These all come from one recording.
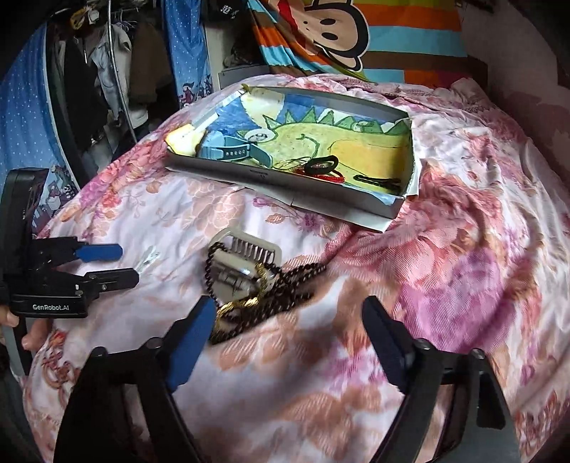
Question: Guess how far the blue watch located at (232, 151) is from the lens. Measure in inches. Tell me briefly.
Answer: I'd estimate 10.5 in.

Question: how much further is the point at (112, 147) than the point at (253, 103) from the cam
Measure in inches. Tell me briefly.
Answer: The point at (112, 147) is farther by 21.7 in.

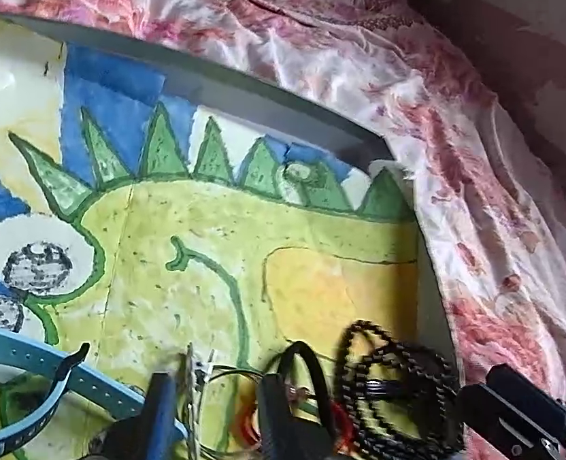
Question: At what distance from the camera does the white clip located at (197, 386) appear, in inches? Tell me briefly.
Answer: 6.7 in, roughly.

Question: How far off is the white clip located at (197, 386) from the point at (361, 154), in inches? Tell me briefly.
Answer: ~8.6 in

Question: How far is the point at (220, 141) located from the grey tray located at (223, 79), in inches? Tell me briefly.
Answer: 1.8 in

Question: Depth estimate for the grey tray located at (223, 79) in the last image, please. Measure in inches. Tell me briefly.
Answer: The depth is 10.6 in.

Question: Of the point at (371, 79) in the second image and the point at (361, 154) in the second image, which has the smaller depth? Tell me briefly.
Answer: Closer: the point at (361, 154) in the second image

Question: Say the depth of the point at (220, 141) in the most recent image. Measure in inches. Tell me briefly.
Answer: It's about 10.4 in away.

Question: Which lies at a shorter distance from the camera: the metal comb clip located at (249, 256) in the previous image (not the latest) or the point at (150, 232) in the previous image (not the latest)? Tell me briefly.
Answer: Looks like the metal comb clip located at (249, 256) in the previous image (not the latest).

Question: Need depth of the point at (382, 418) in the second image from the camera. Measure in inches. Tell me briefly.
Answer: The point at (382, 418) in the second image sits about 8.0 in away.

